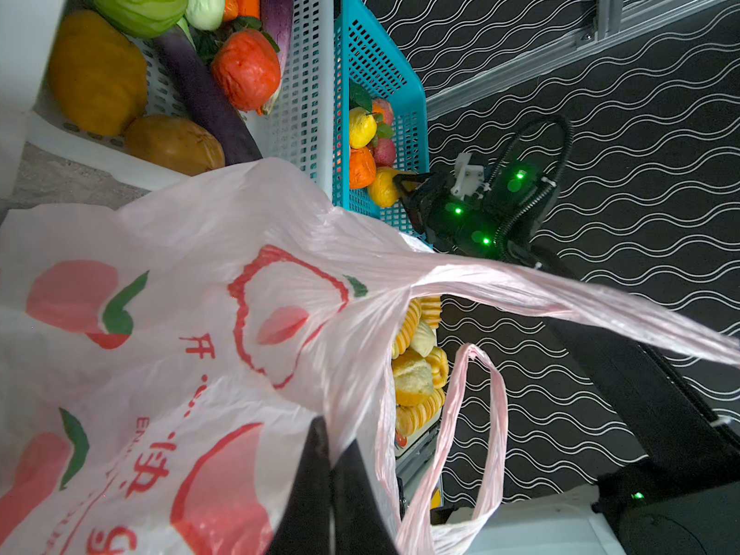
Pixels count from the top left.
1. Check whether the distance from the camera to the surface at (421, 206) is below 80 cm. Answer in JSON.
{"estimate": true}
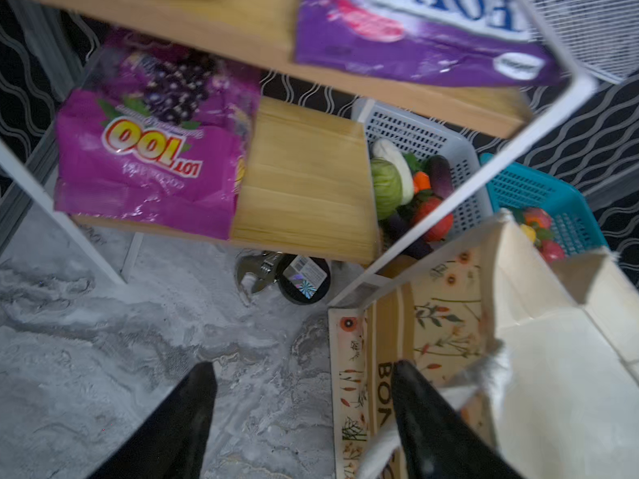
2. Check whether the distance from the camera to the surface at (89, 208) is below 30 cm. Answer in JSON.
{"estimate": true}
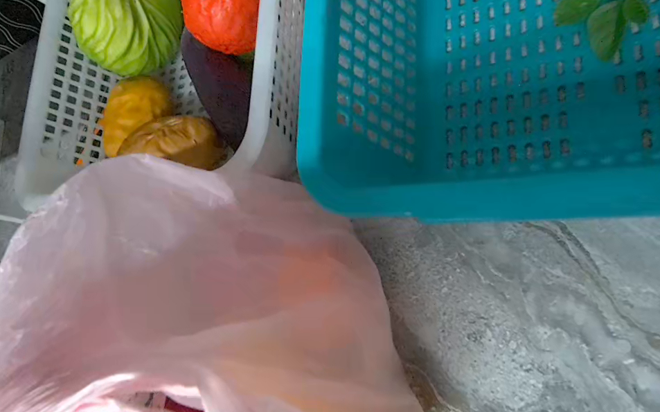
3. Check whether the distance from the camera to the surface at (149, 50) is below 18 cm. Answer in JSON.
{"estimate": false}
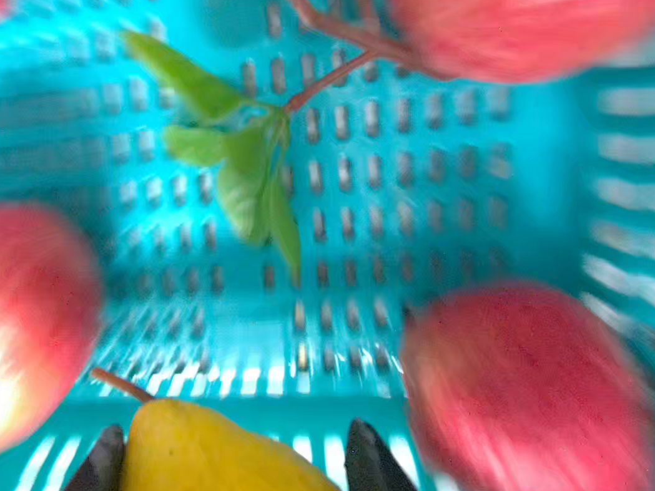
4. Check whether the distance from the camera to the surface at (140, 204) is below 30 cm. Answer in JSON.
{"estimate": true}
